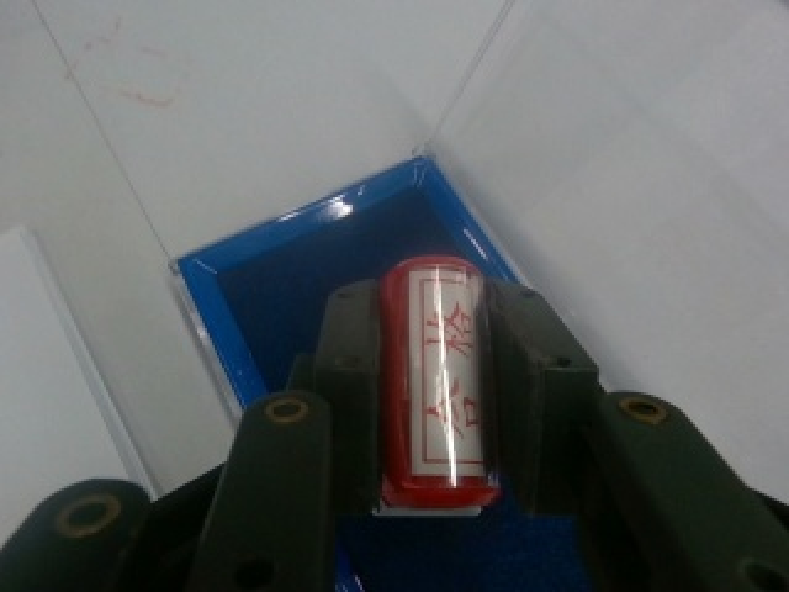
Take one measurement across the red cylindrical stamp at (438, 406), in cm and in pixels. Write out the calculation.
Real size ≈ 4.1 cm
Edge pixels: (437, 257), (440, 506)
Apparent size = √((440 − 437)² + (506 − 257)²) = 249 px
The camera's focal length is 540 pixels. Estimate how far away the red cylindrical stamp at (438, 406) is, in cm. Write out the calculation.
Distance = focal length × real size ÷ apparent size = 540 × 4.1 ÷ 249 = 8.9 cm
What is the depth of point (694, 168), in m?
0.192
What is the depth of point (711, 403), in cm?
15.7
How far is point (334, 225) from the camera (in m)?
0.158
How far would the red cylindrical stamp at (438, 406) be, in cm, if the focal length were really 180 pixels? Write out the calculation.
Distance = focal length × real size ÷ apparent size = 180 × 4.1 ÷ 249 = 3.0 cm
